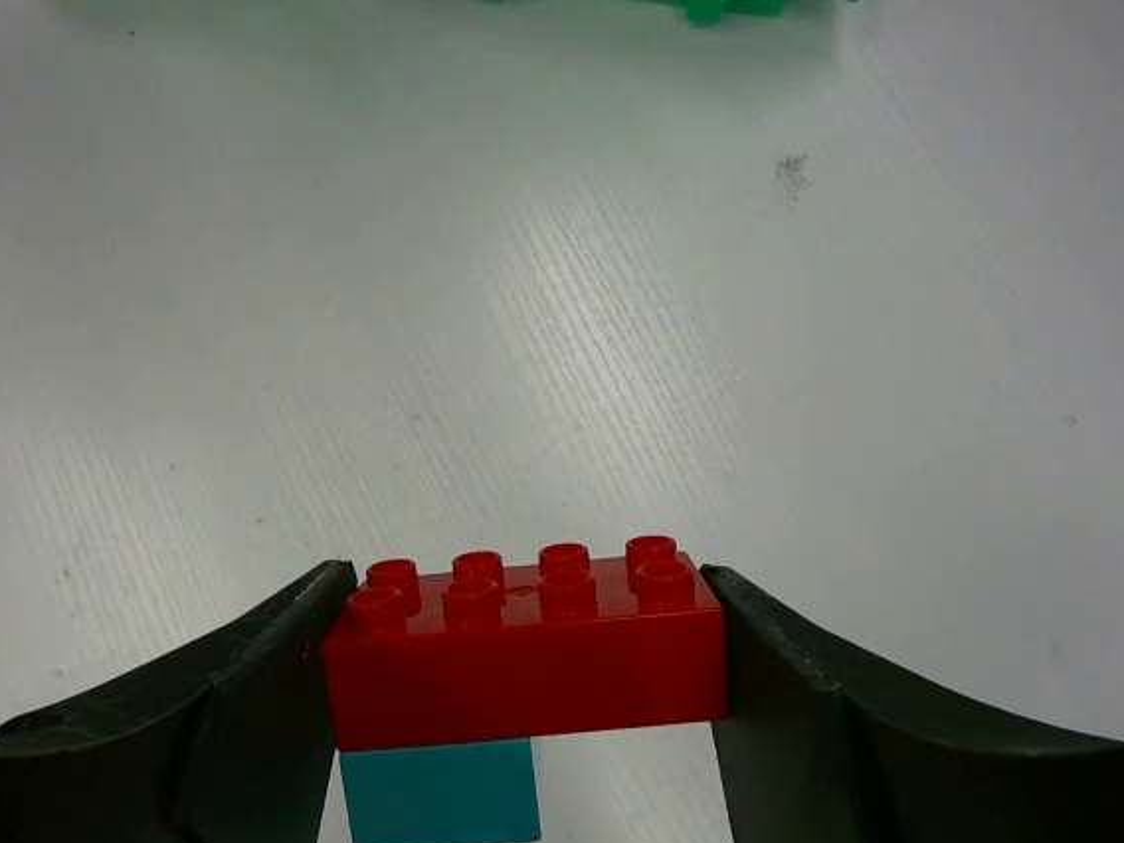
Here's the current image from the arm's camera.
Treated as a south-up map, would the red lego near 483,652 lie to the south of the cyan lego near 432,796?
yes
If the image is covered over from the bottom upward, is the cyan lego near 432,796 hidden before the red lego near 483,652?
yes
